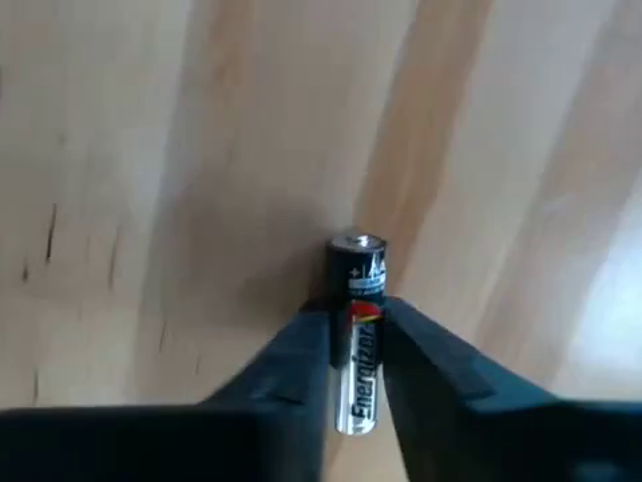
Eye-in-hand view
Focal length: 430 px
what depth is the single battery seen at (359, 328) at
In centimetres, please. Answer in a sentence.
In camera coordinates, the single battery seen at (359, 328) has a depth of 9.6 cm.

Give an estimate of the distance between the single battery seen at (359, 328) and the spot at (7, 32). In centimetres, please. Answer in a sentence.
The segment joining the single battery seen at (359, 328) and the spot at (7, 32) has a length of 8.9 cm.

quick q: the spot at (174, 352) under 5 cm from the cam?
nope

